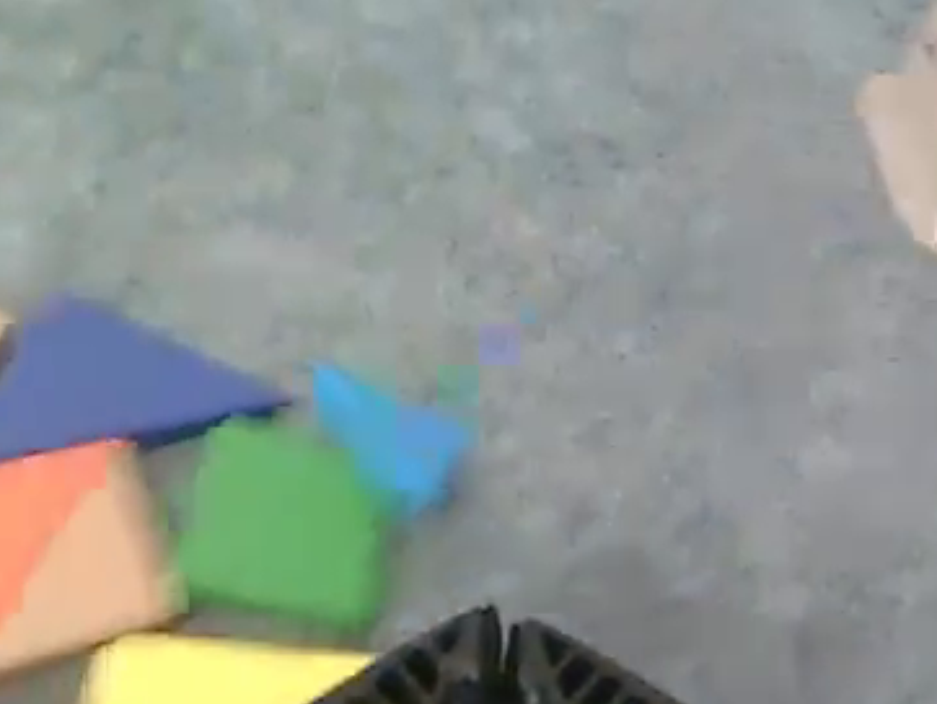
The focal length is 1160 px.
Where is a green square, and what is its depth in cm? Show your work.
Location: (283, 524)
Edges: (189, 501), (384, 542)
Size in pixels = sqrt((384 - 189)^2 + (542 - 501)^2) = 199 px
Actual size: about 3.6 cm
Depth = focal length * actual size / size in pixels = 1160 * 3.6 / 199 = 21.0 cm
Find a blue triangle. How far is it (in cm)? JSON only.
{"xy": [86, 379], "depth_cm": 22.0}
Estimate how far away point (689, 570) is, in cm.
24.6
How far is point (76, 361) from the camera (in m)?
0.221
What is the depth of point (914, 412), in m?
0.297
